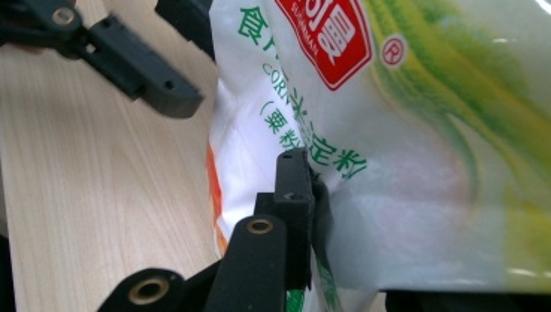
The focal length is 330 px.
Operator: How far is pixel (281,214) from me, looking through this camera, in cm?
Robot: 7.8cm
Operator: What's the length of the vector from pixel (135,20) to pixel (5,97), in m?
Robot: 0.113m
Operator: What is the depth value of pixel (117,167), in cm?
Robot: 21.1cm
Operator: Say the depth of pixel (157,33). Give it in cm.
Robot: 26.6cm
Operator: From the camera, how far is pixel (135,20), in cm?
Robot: 27.7cm
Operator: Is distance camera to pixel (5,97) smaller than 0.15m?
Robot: no
